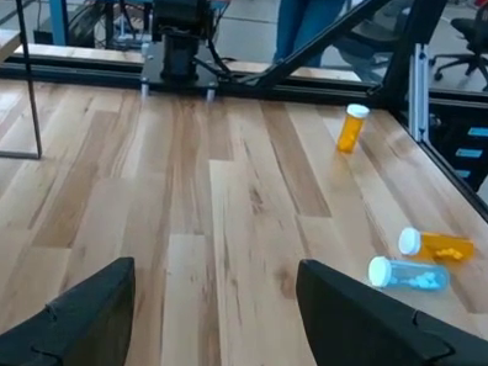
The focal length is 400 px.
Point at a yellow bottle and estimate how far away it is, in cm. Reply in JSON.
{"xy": [440, 247], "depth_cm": 38.5}
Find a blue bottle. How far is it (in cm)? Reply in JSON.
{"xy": [391, 272], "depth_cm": 34.6}
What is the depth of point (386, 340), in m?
0.069
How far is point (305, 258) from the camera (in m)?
0.379
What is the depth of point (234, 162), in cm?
50.3
